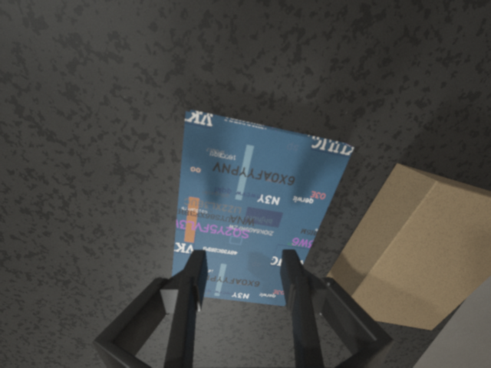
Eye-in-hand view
To point straight at the book at x=251, y=202, the robot's hand shifts in its camera picture up.
To center on the box at x=417, y=249, the arm must translate right.
Relative to my fingers, the surface at x=267, y=44 is on my right.
The distance separating the surface at x=202, y=343 from the fingertips is 7.8 inches.
